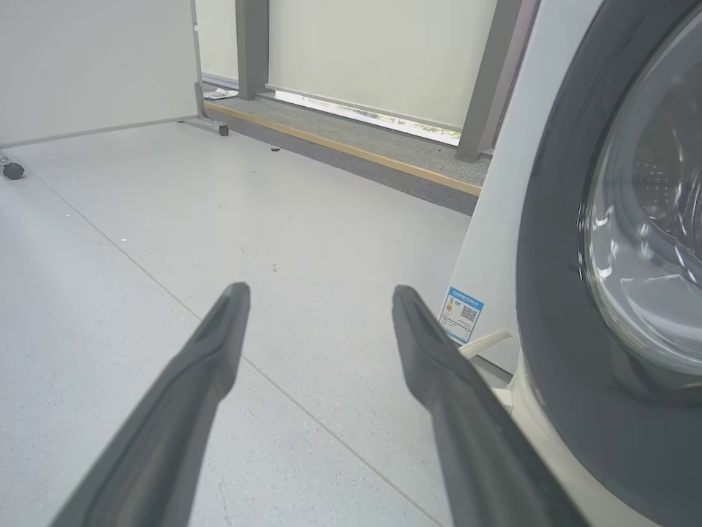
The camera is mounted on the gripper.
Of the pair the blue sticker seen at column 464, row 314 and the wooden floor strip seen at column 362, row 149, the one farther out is the wooden floor strip.
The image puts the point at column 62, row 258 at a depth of 0.885 m.
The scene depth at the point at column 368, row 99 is 1.764 m.
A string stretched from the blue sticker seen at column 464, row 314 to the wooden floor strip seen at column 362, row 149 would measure 1.039 m.
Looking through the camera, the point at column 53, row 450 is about 0.506 m away.
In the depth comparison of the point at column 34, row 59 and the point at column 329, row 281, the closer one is the point at column 329, row 281.
